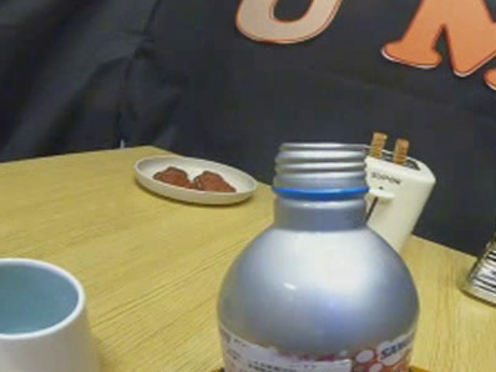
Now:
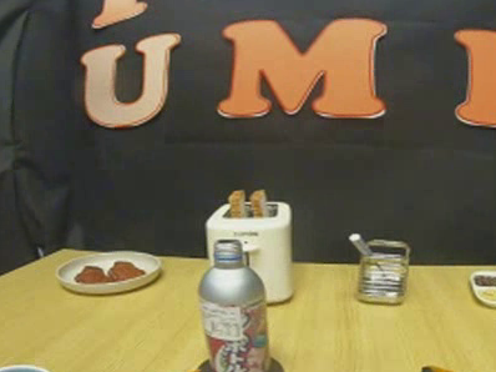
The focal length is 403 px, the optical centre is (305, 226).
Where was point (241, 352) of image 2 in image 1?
hidden
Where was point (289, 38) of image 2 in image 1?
[485, 3]
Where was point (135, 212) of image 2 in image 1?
[251, 130]
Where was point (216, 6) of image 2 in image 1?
out of view
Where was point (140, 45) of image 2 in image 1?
out of view
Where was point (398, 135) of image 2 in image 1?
out of view
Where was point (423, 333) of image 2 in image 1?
out of view
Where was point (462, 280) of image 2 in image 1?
out of view
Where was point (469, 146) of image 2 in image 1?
out of view
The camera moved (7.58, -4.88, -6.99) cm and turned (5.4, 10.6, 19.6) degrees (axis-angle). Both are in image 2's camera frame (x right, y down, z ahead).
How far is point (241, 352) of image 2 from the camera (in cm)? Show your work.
In image 1: hidden, so can't triangulate
Depth by eye ≈ 37.0 cm
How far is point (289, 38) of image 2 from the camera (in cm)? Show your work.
In image 1: (485, 3)
Lens distortion: too large to triangulate
Depth by eye ≈ 78.2 cm
